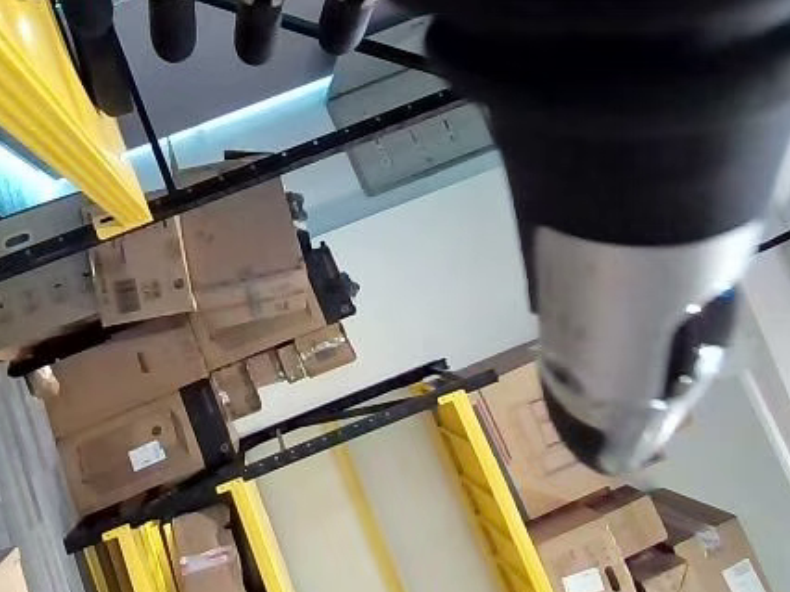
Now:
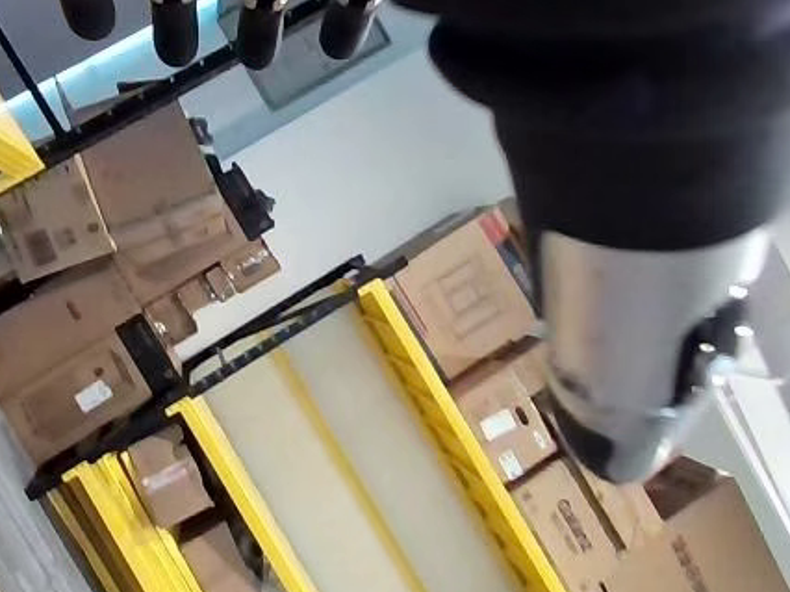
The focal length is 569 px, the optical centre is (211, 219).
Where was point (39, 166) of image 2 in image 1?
[148, 218]
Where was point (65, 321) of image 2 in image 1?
[133, 373]
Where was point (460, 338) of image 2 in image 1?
[549, 474]
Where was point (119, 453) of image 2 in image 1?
[162, 524]
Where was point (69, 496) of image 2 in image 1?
[105, 558]
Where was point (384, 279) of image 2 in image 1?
[469, 391]
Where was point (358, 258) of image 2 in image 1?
[441, 363]
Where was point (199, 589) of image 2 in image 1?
out of view
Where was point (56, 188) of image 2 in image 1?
[151, 240]
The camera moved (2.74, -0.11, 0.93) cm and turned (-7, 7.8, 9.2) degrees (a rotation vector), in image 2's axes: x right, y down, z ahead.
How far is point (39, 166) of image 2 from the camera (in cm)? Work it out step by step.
In image 1: (148, 218)
Lens distortion: small
With the camera's turn undone = (148, 218) rotated by (7, -7.8, -9.2) degrees = (62, 164)
Disparity in x = 62 - 39 = 23 px
Pixels from centre = 62 - 211 = -149 px
Depth = (focal length × move right - pixels from centre × move ahead) / disparity = (569 × 2.74 - (-149) × 0.93) / 23 = (1559.06 - (-138.57)) / 23 = 1697.63 / 23 = 73.8 cm
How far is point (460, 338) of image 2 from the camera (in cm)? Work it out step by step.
In image 1: (549, 474)
Lens distortion: small
With the camera's turn undone = (549, 474) rotated by (7, -7.8, -9.2) degrees = (468, 336)
Disparity in x = 468 - 460 = 8 px, too small to triangulate
Depth ≈ 171.8 cm
